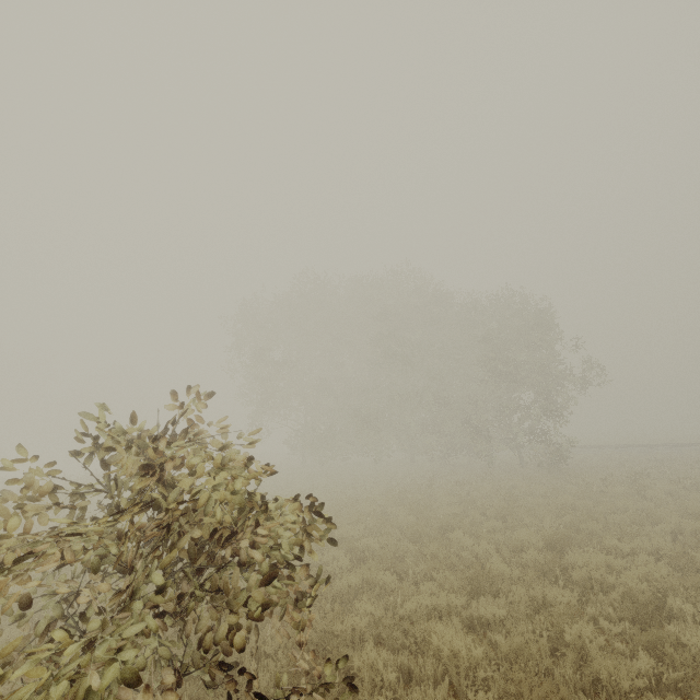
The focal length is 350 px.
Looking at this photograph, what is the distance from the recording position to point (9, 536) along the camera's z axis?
295cm

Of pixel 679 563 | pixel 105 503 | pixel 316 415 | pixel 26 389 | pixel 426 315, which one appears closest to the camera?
pixel 679 563

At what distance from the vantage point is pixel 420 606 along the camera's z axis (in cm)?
652

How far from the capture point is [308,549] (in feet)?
13.2

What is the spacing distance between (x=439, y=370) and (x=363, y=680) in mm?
23529

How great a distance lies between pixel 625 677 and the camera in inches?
156

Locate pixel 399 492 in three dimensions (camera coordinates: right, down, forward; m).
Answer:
(2.24, 6.43, 15.77)

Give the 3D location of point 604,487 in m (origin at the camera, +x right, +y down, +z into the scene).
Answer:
(10.65, 5.75, 14.66)

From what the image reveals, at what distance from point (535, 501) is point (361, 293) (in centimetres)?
2247

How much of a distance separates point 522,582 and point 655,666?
2.56 metres

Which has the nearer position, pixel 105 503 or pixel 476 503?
pixel 476 503

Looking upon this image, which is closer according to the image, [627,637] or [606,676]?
[606,676]

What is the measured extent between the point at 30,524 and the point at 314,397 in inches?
1002

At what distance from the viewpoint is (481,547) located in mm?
8523

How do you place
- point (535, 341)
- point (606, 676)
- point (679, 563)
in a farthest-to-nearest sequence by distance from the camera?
point (535, 341), point (679, 563), point (606, 676)

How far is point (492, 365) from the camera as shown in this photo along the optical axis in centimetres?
2120

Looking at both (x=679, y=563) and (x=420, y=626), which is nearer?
(x=420, y=626)

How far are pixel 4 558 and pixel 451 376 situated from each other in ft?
90.7

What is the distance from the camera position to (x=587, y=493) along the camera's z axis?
1266 cm

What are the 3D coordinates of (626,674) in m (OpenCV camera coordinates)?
(3.27, 3.84, 4.14)

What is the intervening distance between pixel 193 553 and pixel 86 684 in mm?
897
